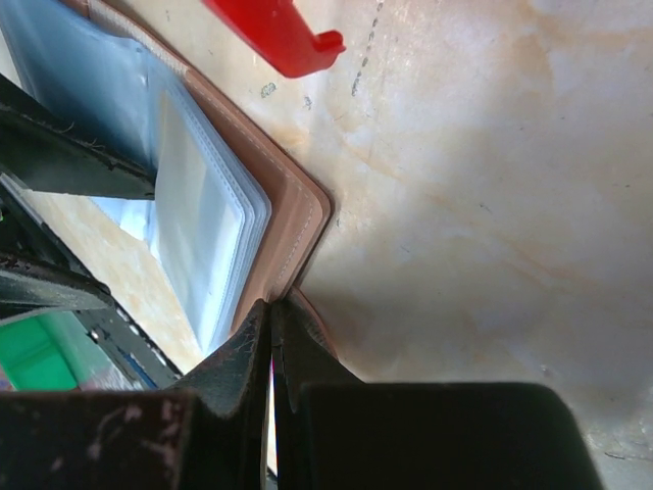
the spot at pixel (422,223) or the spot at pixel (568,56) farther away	The spot at pixel (422,223)
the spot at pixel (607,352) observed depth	8.3 centimeters
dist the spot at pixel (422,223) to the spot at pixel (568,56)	4.0 centimeters
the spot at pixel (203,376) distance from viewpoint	8.2 centimeters
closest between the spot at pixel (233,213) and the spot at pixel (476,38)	The spot at pixel (476,38)
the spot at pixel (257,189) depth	11.8 centimeters
